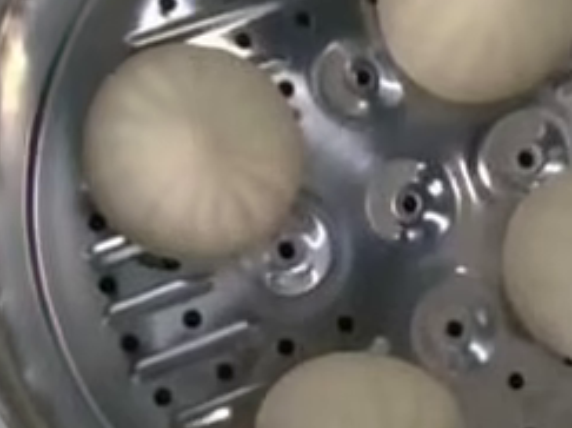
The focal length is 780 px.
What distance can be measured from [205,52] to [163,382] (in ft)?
0.394

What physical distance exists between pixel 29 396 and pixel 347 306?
0.122 metres

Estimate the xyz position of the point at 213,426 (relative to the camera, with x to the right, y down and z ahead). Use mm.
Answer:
(-27, 80, 291)

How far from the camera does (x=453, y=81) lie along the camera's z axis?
0.284 meters

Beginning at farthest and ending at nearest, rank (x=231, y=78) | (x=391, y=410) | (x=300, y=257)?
1. (x=300, y=257)
2. (x=231, y=78)
3. (x=391, y=410)

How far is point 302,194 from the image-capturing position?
11.91 inches

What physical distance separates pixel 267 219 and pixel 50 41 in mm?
100

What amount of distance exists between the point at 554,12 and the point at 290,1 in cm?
10.0

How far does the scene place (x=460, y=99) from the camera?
0.293 m

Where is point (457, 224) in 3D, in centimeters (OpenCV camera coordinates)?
(6.7, 0.4, 30.1)

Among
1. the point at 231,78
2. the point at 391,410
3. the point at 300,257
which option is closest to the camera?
the point at 391,410

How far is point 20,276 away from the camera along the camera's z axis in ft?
0.847

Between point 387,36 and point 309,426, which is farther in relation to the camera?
point 387,36

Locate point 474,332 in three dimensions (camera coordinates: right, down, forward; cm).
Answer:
(7.2, 4.5, 29.1)

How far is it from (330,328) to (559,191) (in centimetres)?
9.8

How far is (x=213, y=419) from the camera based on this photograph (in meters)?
0.291

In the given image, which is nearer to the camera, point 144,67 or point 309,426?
point 309,426

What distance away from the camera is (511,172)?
30.1 centimetres

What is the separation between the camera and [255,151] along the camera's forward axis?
0.831 feet

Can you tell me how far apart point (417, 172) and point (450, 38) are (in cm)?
5.4

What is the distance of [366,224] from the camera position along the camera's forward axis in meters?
0.302

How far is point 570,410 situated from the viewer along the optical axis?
28.5 centimetres
